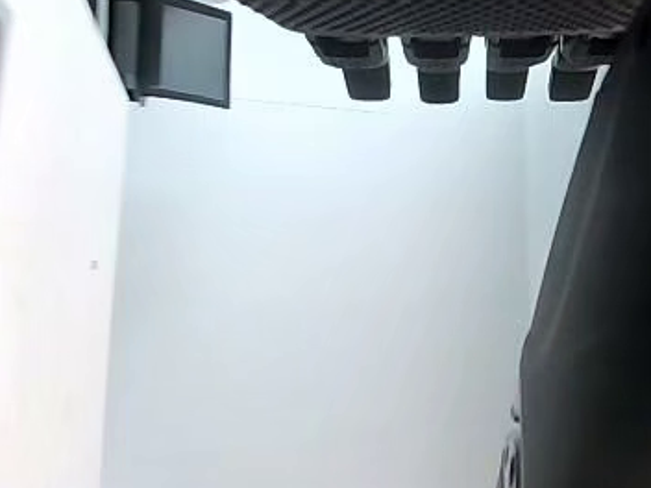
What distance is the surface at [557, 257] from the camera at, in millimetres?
About 67 mm.
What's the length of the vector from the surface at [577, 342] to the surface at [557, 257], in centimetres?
Close to 1.3 cm.
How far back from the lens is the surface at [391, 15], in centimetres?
That's 7.1 cm.
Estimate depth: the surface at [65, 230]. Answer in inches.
It's 36.2 in away.
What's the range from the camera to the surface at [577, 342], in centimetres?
5.8 cm.
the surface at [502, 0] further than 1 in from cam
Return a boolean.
True
